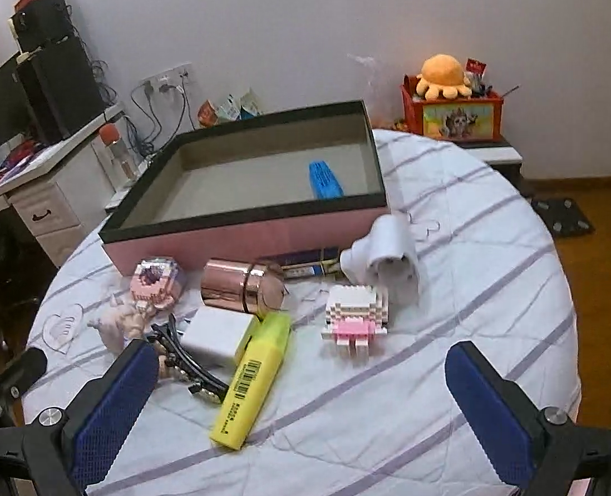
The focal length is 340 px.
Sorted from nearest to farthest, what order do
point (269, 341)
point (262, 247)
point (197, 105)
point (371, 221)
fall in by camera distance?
point (269, 341) → point (371, 221) → point (262, 247) → point (197, 105)

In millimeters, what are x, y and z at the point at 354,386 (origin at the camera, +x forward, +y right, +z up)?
(203, 31, -87)

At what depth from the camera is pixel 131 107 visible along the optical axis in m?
1.250

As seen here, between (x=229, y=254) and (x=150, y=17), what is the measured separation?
125.1 cm

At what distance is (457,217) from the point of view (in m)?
0.302

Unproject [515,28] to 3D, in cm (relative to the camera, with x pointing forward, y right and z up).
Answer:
(91.2, 79.0, 82.2)

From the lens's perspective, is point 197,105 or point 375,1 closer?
point 375,1

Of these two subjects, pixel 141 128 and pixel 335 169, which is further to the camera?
pixel 141 128

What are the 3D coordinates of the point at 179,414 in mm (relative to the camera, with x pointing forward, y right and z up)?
(208, -87, -116)

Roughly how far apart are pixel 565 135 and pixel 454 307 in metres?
1.519

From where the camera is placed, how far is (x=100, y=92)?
47.26 inches

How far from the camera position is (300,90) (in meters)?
1.194

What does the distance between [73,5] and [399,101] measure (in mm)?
1429

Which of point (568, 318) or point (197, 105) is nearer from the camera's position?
point (568, 318)

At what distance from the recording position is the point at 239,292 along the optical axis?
9.66 inches

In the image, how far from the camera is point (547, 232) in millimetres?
275

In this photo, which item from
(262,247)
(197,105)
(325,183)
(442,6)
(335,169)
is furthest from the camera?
(197,105)

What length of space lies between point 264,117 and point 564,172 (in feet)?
5.122

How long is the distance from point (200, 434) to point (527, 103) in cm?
151.7

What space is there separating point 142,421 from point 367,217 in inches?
9.15

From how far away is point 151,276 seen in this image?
0.297 metres

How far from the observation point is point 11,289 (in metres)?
1.380

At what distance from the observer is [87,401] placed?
0.069m
